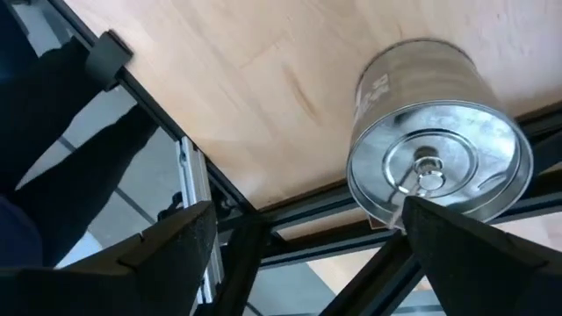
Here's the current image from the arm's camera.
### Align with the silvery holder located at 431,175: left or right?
Right.

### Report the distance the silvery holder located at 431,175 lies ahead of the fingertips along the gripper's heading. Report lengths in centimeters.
1.9 cm.

